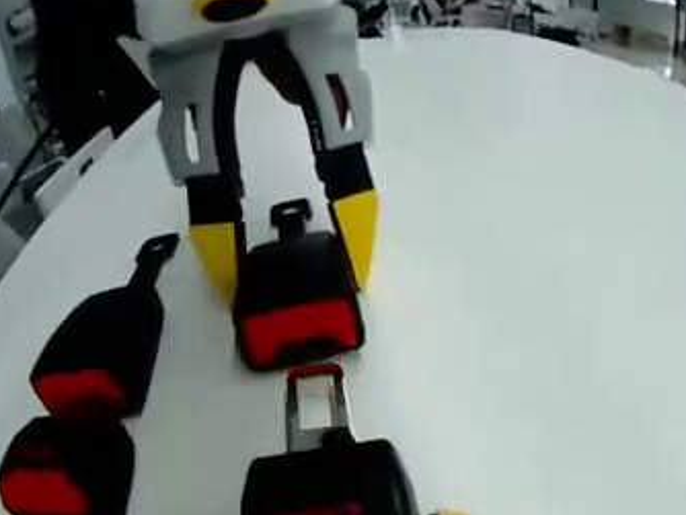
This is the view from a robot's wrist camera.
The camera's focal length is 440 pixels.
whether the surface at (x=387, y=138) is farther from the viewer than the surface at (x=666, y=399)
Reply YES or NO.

YES

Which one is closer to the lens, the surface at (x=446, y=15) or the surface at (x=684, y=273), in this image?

the surface at (x=684, y=273)

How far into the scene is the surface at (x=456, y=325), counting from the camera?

18.5 centimetres

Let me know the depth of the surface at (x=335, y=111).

17.8 centimetres

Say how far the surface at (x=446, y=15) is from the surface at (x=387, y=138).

570.9 centimetres

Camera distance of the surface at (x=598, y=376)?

15.1 centimetres

